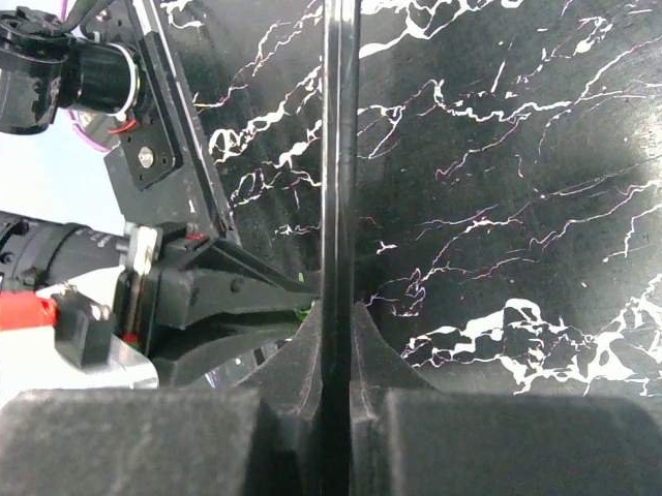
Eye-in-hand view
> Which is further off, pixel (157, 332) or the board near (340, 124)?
I'd go with pixel (157, 332).
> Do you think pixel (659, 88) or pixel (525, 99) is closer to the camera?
It looks like pixel (659, 88) is nearer.
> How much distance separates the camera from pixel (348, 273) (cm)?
Maybe 7.4 cm.
